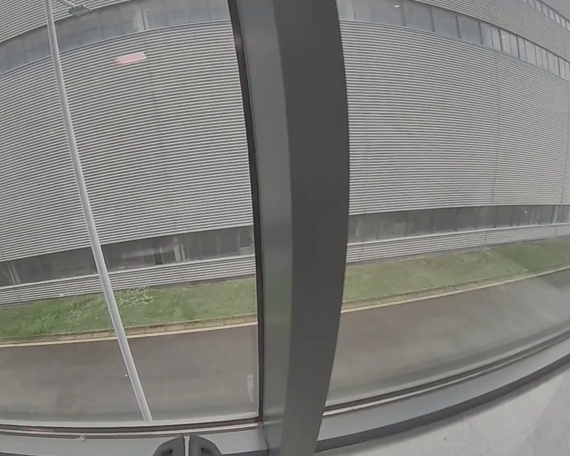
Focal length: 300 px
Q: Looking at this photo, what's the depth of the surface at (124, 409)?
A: 0.506m.
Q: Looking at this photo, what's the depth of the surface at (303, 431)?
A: 0.417m.
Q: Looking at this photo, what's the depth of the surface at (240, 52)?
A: 0.402m.
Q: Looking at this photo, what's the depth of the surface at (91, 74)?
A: 0.356m.
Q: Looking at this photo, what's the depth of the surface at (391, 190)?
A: 0.540m.
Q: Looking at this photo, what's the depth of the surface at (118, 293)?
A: 0.445m.
